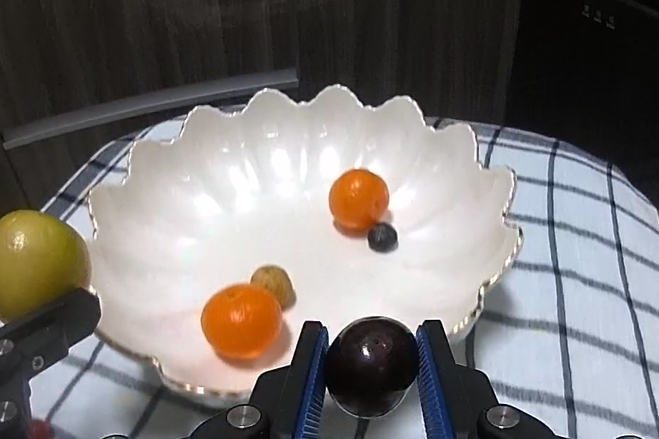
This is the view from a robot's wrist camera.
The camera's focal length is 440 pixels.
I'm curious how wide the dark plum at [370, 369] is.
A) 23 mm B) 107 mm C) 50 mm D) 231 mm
A
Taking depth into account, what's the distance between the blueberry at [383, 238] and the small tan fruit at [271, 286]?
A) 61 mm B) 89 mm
B
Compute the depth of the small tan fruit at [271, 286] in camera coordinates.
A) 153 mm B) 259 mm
B
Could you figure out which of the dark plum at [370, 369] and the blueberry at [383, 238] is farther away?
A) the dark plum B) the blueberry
B
